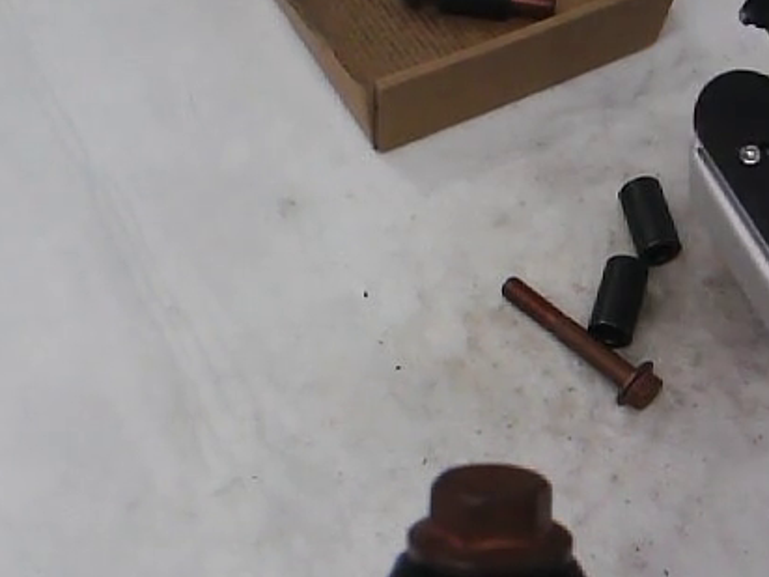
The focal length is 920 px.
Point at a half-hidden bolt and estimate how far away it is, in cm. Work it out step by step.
Pixel: (639, 387)
Edges: (537, 292), (653, 400)
Apparent size = sqrt((653 - 537)**2 + (400 - 292)**2) = 158 px
Actual size ~ 6.3 cm
Depth = focal length * actual size / apparent size = 920 * 6.3 / 158 = 36.7 cm
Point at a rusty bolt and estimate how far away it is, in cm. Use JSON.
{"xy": [489, 527], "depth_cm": 10.3}
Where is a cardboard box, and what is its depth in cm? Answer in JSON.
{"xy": [415, 73], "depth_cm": 37.1}
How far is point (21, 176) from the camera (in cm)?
38.4
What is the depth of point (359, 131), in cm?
40.6
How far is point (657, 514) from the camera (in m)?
0.327
